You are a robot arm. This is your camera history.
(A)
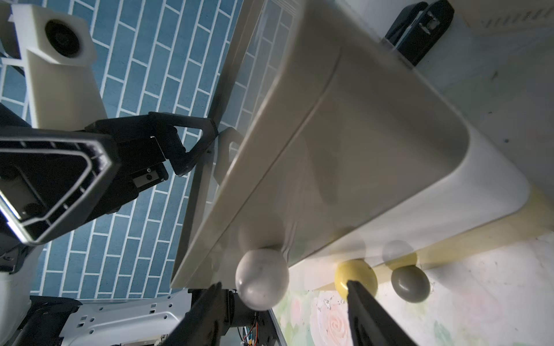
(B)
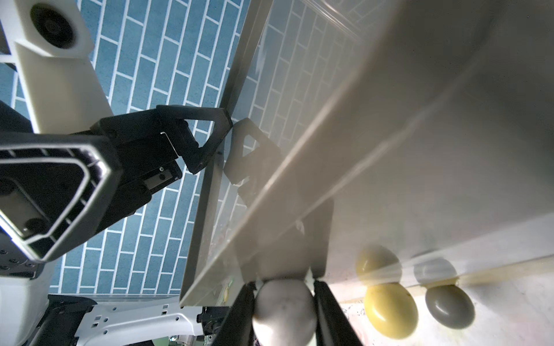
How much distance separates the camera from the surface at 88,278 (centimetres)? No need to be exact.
58 cm

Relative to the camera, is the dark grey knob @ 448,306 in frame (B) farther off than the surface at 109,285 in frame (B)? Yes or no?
no

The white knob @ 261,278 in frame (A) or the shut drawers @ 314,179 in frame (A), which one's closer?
the shut drawers

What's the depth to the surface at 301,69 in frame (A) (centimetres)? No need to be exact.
4 cm

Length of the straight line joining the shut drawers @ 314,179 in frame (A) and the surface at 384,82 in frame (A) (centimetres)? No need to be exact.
3 cm

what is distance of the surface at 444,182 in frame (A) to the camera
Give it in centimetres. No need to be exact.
6 cm

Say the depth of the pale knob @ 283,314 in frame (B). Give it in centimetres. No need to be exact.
8 cm

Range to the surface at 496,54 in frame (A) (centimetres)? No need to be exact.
18 cm

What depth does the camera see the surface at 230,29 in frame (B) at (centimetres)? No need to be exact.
54 cm

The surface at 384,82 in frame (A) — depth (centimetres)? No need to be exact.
4 cm

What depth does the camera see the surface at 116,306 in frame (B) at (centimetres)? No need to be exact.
35 cm

